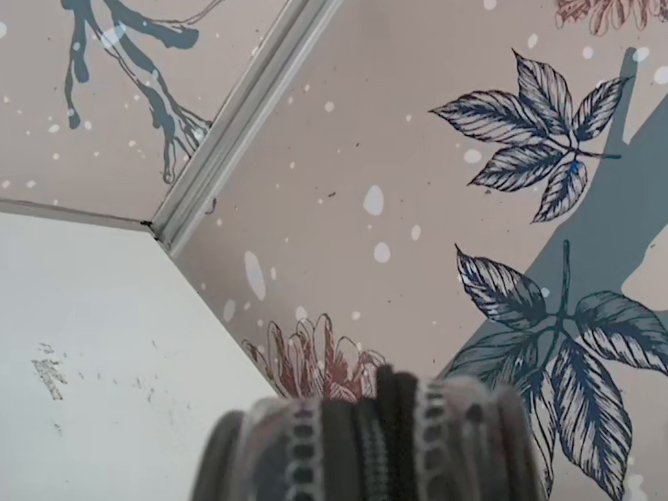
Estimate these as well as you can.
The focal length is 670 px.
Depth to the spot at pixel (391, 247), please. Report lengths in cm. Leave out the unit.
Answer: 84.3
Does the spot at pixel (221, 461) lie beyond 4 cm of the camera?
Answer: Yes
which is nearer, the spot at pixel (54, 259) or the spot at pixel (99, 188)
Answer: spot at pixel (54, 259)
Which one is closer to the lens, the spot at pixel (273, 266) or the spot at pixel (598, 308), in this image?
Answer: spot at pixel (598, 308)
what is distance between the spot at pixel (391, 247) and the spot at pixel (54, 259)
Report lengths in cm. Leave out the unit.
Answer: 37.9
